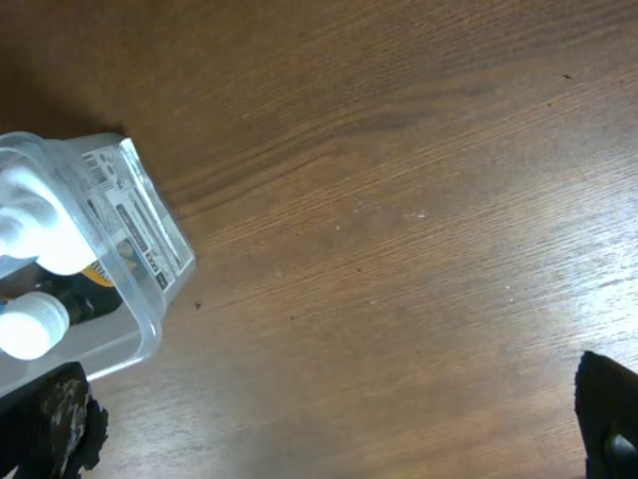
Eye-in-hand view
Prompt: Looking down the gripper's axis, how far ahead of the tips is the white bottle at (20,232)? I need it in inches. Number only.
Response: 4.5

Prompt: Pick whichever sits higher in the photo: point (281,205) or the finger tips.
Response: point (281,205)

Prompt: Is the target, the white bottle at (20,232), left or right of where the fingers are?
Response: left

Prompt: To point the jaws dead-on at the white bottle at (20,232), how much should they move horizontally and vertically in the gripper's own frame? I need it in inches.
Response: 5.2 to the left and 0.9 down

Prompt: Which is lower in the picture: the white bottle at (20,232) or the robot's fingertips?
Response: the robot's fingertips

